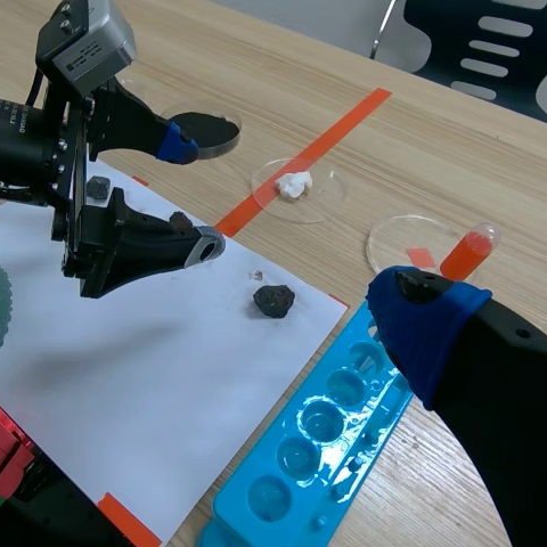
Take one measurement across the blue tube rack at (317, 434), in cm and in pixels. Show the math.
True span ≈ 6.1 cm
Edge pixels: (275, 419), (360, 484)
Span in pixels = √((360 - 275)² + (484 - 419)²) = 107 px
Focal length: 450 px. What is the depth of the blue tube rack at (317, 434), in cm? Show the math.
Depth = focal length · true span / span in pixels = 450 · 6.1 / 107 = 25.7 cm
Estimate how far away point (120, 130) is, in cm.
31.5
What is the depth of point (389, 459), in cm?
27.7
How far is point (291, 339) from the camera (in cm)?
32.8
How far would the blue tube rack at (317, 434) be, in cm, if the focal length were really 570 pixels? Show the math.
Depth = focal length · true span / span in pixels = 570 · 6.1 / 107 = 32.5 cm
